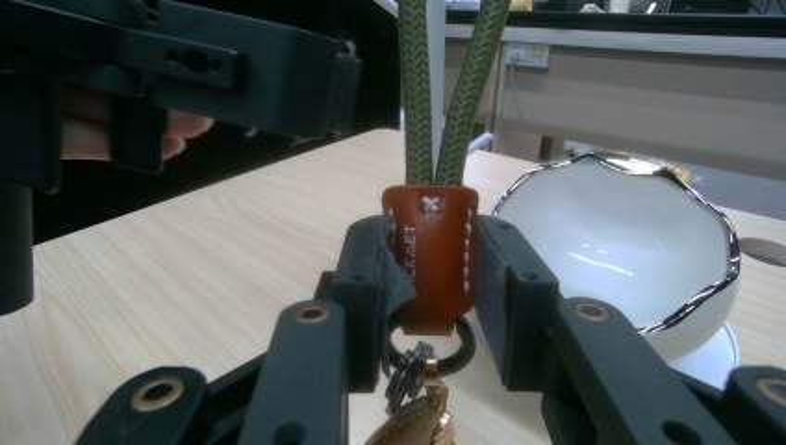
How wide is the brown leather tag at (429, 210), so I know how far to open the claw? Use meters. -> roughly 0.016 meters
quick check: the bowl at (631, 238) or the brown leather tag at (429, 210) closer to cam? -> the brown leather tag
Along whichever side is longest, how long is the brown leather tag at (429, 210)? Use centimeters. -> roughly 3.1 centimeters
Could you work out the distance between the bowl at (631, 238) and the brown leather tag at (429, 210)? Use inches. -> roughly 9.2 inches
